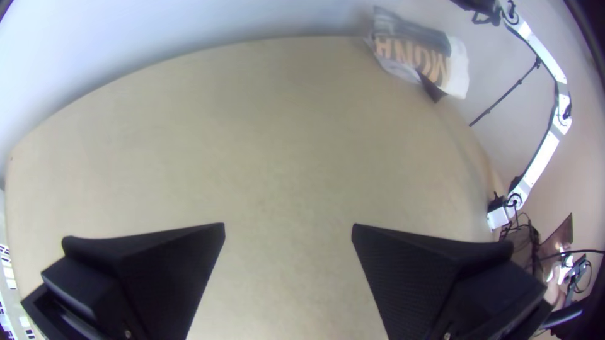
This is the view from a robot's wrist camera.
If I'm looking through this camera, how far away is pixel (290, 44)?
About 42.8 centimeters.
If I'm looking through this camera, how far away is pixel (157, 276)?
About 5.2 centimeters.
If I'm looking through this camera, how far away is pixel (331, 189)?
About 28.8 centimeters.
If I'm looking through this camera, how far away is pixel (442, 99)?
About 57.1 centimeters.
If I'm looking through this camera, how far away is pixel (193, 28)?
About 44.0 centimeters.
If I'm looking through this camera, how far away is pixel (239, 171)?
About 26.3 centimeters.
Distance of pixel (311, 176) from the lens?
About 28.8 centimeters.
